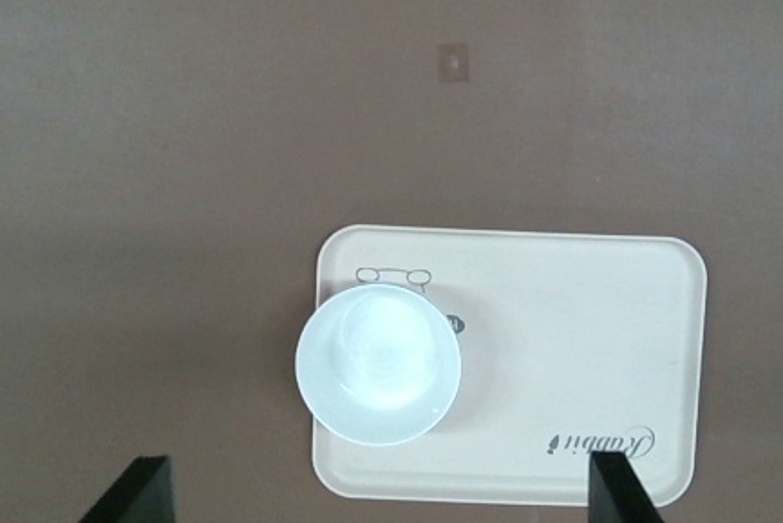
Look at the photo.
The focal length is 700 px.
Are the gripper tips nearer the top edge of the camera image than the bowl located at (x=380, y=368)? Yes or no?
no
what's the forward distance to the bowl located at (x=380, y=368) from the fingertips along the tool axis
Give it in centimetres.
37
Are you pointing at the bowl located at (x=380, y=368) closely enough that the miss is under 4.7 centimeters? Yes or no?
no
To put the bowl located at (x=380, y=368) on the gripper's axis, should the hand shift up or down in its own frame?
down
